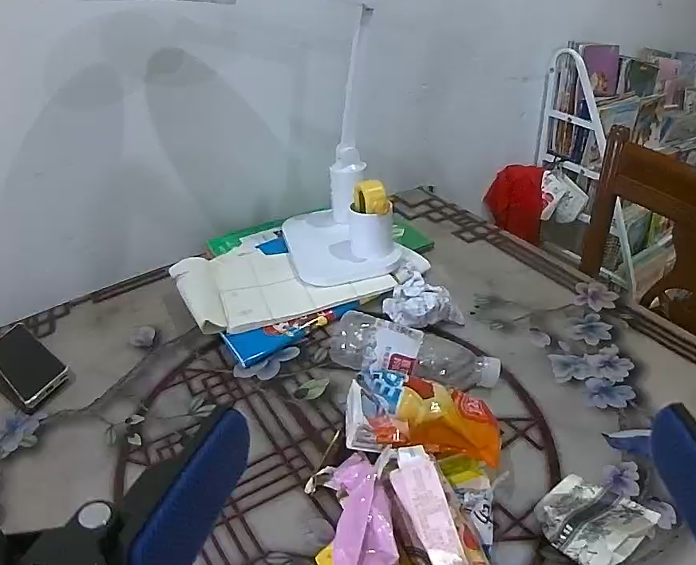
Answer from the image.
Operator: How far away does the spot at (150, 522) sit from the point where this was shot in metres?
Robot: 0.077 m
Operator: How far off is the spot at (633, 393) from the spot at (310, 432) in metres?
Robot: 0.345 m
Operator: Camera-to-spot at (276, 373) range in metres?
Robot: 0.538 m
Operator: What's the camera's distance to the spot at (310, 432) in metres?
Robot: 0.465 m
